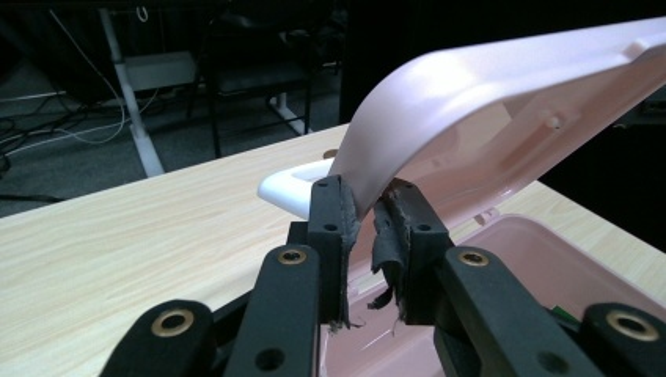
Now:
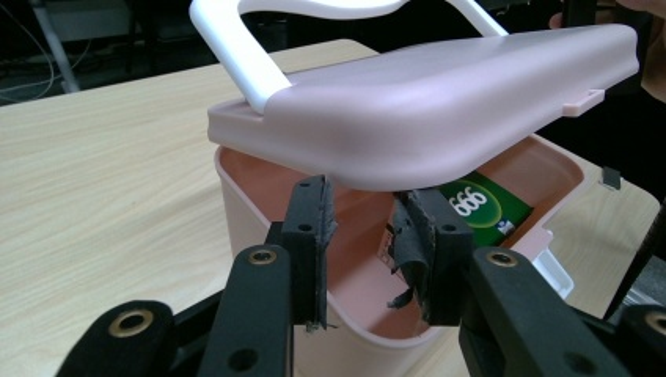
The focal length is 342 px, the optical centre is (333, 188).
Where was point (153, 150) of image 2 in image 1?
[222, 249]
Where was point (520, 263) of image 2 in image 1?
on the gripper
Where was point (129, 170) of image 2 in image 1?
[200, 274]
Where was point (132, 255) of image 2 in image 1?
out of view
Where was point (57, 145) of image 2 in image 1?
[134, 241]
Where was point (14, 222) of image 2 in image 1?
[95, 337]
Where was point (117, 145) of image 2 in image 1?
[188, 242]
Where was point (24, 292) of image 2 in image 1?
out of view
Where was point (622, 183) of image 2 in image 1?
out of view
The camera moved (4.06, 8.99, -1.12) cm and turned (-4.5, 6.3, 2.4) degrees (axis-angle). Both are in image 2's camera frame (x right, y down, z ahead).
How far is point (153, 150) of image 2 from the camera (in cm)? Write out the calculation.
Same point in image 1: (222, 249)
Lens distortion: small
With the camera's turn undone = (222, 249) rotated by (4.5, -6.3, -2.4) degrees = (183, 229)
Disparity in y = 229 - 150 = 79 px
Pixels from centre = 229 - 188 = 41 px
Depth = (focal length * move down - pixels from centre * move ahead) / disparity = (342 * 8.99 - 41 * (-1.12)) / 79 = (3074.58 - (-45.92)) / 79 = 3120.5 / 79 = 39.5 cm
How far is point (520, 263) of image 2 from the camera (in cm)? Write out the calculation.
Same point in image 1: it moves with the camera, so can't triangulate
Estimated depth ~ 6.7 cm
